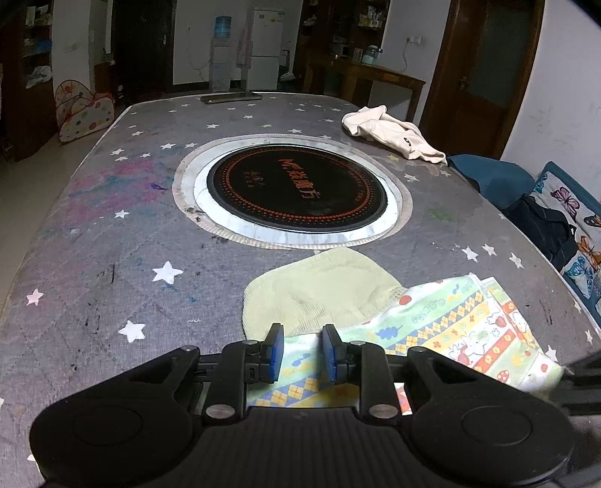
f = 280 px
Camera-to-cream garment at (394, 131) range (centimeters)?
That's 47.9cm.
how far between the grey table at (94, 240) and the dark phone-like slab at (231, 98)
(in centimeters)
roughly 58.7cm
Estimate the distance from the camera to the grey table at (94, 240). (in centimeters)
I'd estimate 22.3cm.
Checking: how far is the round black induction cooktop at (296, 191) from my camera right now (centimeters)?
It's about 33.2cm away.
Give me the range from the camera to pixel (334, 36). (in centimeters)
It's roughly 321.0cm from the lens.
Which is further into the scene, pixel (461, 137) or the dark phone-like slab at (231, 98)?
Pixel (461, 137) is further away.
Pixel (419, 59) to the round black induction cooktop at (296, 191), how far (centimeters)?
roughly 252.9cm
